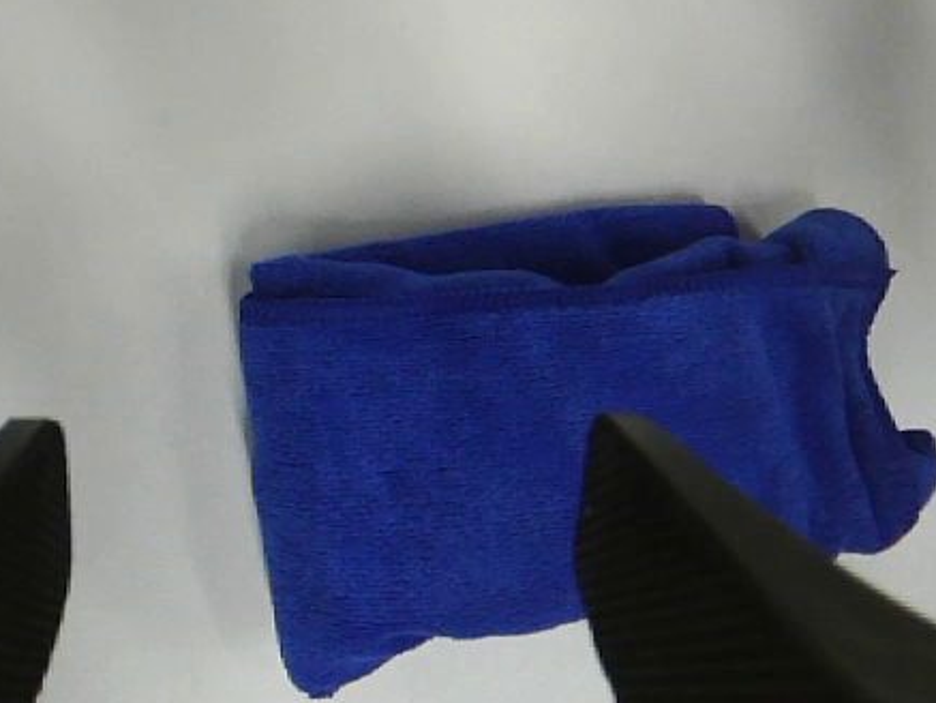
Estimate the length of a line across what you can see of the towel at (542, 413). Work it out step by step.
Physical size ≈ 17.9 cm
Opposite edges: (254, 488), (870, 330)
Size in pixels = √((870 - 254)² + (488 - 330)²) = 636 px
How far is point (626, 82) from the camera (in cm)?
32.0
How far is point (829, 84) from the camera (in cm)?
33.7
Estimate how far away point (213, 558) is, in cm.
29.3
